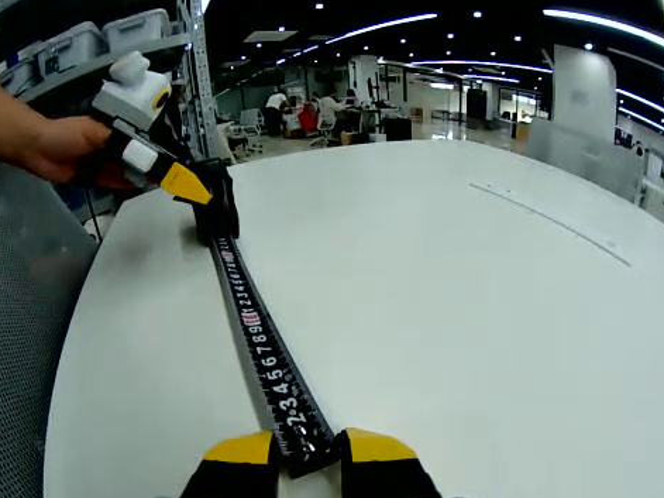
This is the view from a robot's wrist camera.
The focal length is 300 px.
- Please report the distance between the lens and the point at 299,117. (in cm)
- About 500.4 cm
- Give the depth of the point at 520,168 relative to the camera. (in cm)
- About 63.0 cm
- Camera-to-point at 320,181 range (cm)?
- About 48.1 cm
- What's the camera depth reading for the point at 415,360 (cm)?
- About 15.7 cm
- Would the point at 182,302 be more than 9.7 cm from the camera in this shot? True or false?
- True
